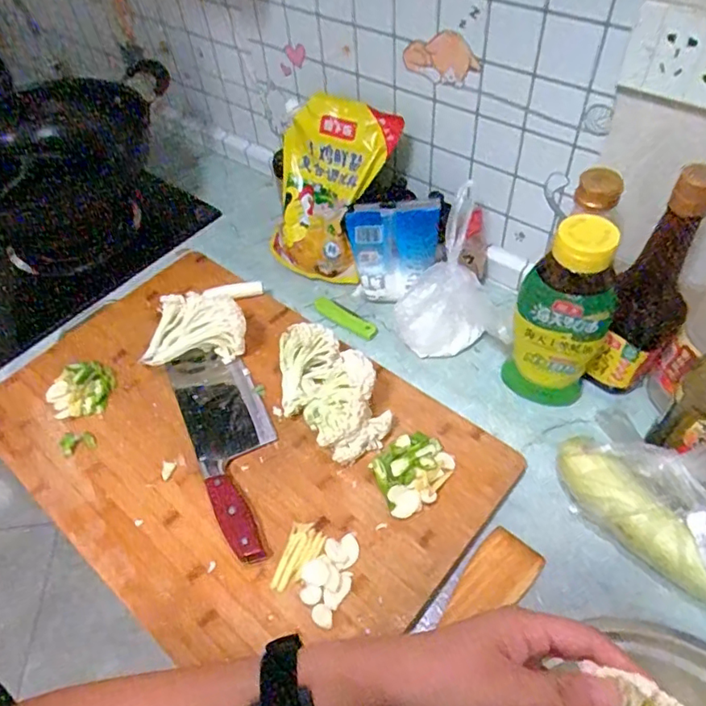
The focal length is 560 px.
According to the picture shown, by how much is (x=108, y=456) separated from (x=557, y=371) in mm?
507

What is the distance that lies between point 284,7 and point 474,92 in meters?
0.300

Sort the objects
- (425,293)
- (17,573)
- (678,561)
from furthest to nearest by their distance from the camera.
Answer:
(17,573) → (425,293) → (678,561)

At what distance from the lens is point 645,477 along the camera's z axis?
0.505 meters

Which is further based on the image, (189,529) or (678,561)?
(189,529)

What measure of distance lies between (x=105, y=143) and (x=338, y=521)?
642mm

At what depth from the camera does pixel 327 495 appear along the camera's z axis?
1.901ft

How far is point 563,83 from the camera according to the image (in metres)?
0.567

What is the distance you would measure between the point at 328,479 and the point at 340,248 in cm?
32.7

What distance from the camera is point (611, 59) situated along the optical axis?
52.0 cm

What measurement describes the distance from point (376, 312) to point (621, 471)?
1.211 feet

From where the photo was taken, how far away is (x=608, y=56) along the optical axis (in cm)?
51.9

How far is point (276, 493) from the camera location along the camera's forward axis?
22.95 inches

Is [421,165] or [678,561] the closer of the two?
[678,561]

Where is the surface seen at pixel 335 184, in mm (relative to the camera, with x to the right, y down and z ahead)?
(-24, -229, 762)

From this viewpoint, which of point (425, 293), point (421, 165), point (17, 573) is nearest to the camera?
point (425, 293)

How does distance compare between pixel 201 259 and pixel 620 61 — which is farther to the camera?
pixel 201 259

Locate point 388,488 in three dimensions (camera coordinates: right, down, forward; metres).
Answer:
(0.036, 0.138, 0.568)

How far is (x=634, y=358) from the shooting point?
59.1cm

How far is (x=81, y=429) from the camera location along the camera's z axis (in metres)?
0.648

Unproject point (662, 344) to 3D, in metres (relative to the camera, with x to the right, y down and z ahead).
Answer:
(0.319, -0.009, 0.578)

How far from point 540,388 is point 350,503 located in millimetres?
255

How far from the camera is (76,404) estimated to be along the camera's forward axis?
0.663m
